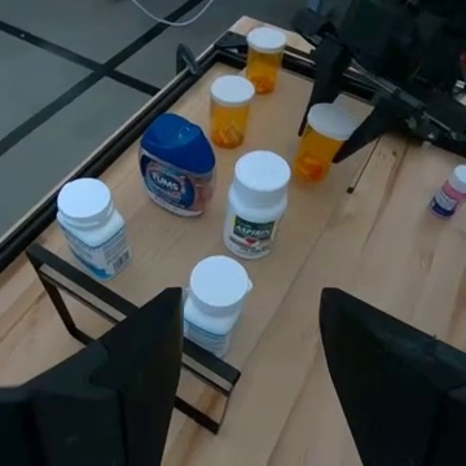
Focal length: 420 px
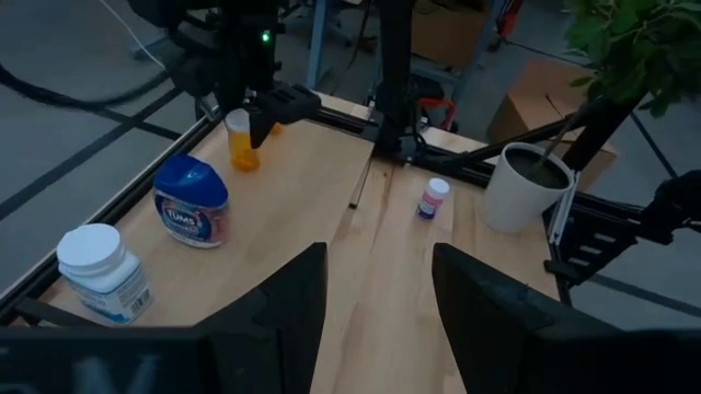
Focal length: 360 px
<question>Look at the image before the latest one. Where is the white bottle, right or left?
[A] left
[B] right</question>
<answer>[A] left</answer>
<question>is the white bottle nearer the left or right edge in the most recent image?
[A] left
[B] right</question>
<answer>[A] left</answer>
